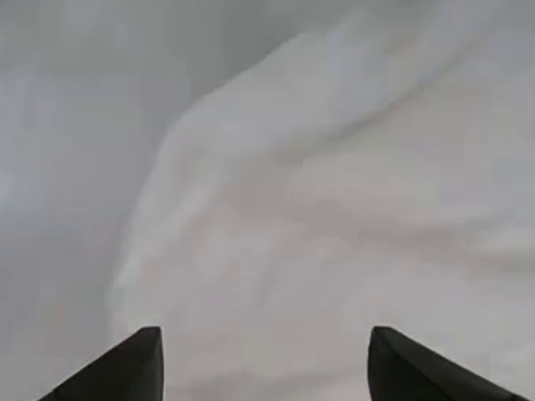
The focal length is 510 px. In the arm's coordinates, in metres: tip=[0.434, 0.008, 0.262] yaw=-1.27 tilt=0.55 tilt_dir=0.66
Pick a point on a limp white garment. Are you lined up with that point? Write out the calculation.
Limp white garment: pixel (439, 180)
Spot straight below the gripper: (309, 344)
Error right in the image ≈ 0.094 m
Error up in the image ≈ 0.115 m
Image right, in the arm's axes = (cos(yaw), sin(yaw)) = (cos(-1.27), sin(-1.27)) = (0.296, -0.955)
Image up, in the arm's axes = (-sin(yaw), cos(yaw)) = (0.955, 0.296)
Move = error right × image right + error up × image up = 0.094 × (0.296, -0.955) + 0.115 × (0.955, 0.296) = (0.138, -0.056) m
Target = tip + move = (0.434, 0.008) + (0.138, -0.056) = (0.572, -0.048) m
Distance to move = √(0.138² + (-0.056)²) = 0.149 m
Lined up (within 0.02 m)? 0.149 ≥ 0.02, so no
